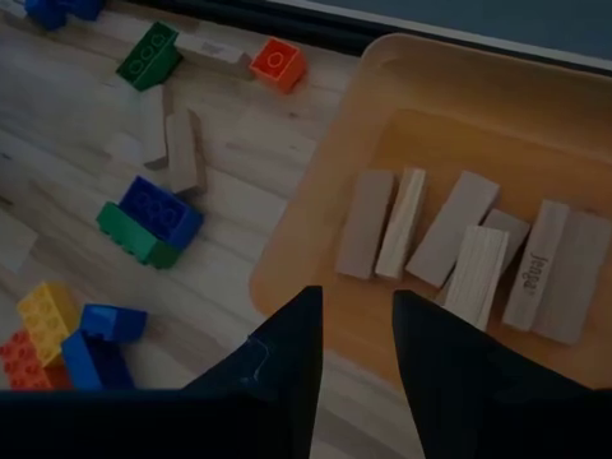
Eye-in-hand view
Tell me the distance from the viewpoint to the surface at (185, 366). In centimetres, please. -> The depth is 30.8 cm.
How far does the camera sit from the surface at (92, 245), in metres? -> Around 0.369 m.
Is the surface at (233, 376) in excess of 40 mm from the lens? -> yes
